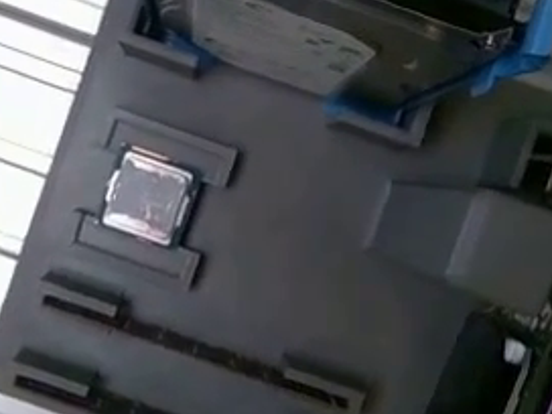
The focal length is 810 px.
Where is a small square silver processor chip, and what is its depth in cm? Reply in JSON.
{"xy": [149, 191], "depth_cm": 33.8}
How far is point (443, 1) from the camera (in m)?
0.201
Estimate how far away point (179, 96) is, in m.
0.347
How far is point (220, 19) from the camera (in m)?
0.266
